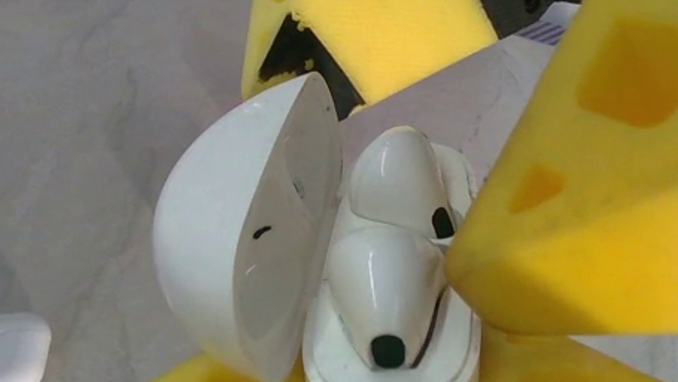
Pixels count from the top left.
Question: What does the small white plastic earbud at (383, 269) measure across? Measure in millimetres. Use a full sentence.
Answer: Width-wise, the small white plastic earbud at (383, 269) comes in at 12 mm.

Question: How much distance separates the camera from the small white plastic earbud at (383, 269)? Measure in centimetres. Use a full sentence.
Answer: The small white plastic earbud at (383, 269) has a depth from the camera of 6 cm.

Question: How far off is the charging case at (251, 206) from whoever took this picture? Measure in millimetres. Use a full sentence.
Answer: Relative to the camera, the charging case at (251, 206) sits at a depth of 60 mm.

